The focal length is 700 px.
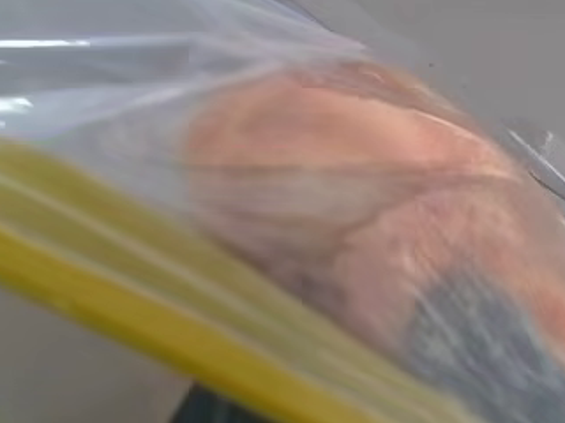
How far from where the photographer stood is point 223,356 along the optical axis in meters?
0.07

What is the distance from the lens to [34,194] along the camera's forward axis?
75mm

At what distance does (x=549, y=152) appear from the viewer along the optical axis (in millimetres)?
256

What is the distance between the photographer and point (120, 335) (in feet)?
0.23

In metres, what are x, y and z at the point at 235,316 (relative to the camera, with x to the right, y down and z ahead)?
(-0.005, 0.011, 0.076)

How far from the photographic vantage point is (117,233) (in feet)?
0.26

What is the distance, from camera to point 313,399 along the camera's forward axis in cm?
6.9

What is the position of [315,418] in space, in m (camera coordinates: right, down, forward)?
(0.003, 0.020, 0.067)

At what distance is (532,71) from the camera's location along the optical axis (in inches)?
11.62

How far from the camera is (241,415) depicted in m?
0.07

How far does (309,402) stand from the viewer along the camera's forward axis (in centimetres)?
6.8

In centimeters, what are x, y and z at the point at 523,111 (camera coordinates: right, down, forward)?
(9.5, -3.9, 27.2)
